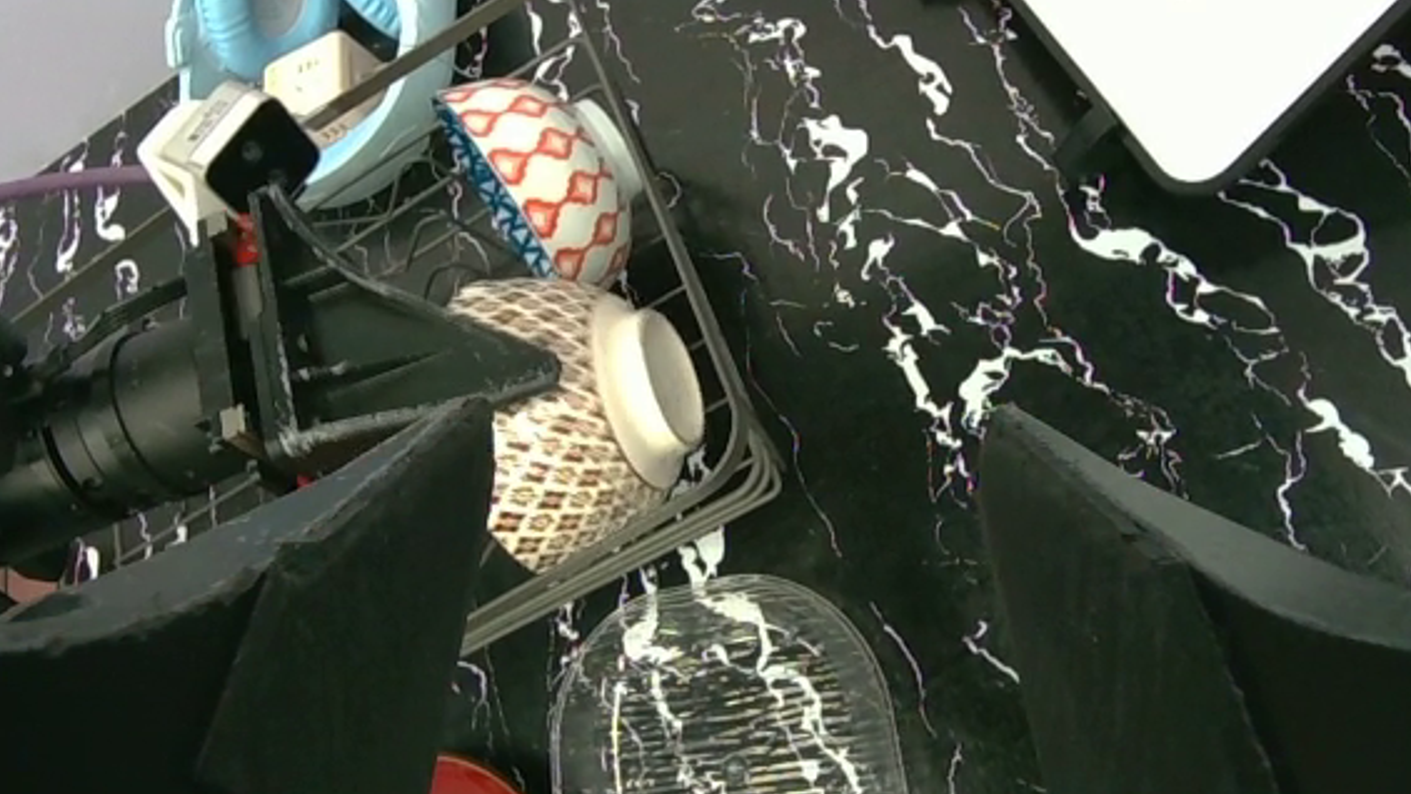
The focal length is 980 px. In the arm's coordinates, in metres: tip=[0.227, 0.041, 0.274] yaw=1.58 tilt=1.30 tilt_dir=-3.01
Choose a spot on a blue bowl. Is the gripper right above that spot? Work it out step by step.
Blue bowl: pixel (543, 173)
Going straight down, the gripper lands at: (1013, 600)
Offset right in the image ≈ -0.144 m
Offset up in the image ≈ 0.156 m
Image right, in the arm's axes = (cos(yaw), sin(yaw)) = (cos(1.58), sin(1.58)) = (-0.009, 1.000)
Image up, in the arm's axes = (-sin(yaw), cos(yaw)) = (-1.000, -0.009)
Move = offset right × image right + offset up × image up = -0.144 × (-0.009, 1.000) + 0.156 × (-1.000, -0.009) = (-0.155, -0.145) m
Goal = tip + move = (0.227, 0.041) + (-0.155, -0.145) = (0.072, -0.104) m
Distance to move = √((-0.155)² + (-0.145)²) = 0.212 m
Lined up (within 0.02 m)? 0.212 ≥ 0.02, so no
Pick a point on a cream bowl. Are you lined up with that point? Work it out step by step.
Cream bowl: pixel (563, 420)
Going straight down, the gripper lands at: (1013, 600)
Offset right in the image ≈ -0.116 m
Offset up in the image ≈ 0.049 m
Image right, in the arm's axes = (cos(yaw), sin(yaw)) = (cos(1.58), sin(1.58)) = (-0.009, 1.000)
Image up, in the arm's axes = (-sin(yaw), cos(yaw)) = (-1.000, -0.009)
Move = offset right × image right + offset up × image up = -0.116 × (-0.009, 1.000) + 0.049 × (-1.000, -0.009) = (-0.048, -0.116) m
Goal = tip + move = (0.227, 0.041) + (-0.048, -0.116) = (0.179, -0.075) m
Distance to move = √((-0.048)² + (-0.116)²) = 0.126 m
Lined up (within 0.02 m)? 0.126 ≥ 0.02, so no
